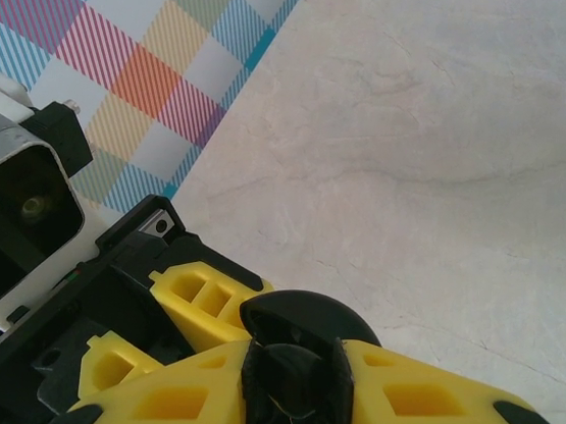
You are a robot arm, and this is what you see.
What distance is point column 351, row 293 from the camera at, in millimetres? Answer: It's about 415 mm away.
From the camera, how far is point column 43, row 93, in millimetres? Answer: 579 mm.
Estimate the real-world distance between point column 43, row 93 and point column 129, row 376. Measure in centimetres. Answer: Approximately 59.4 cm.
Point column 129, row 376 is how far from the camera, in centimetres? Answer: Close to 11.8 cm.
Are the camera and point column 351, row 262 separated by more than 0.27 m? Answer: yes
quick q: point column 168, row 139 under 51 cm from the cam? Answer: no
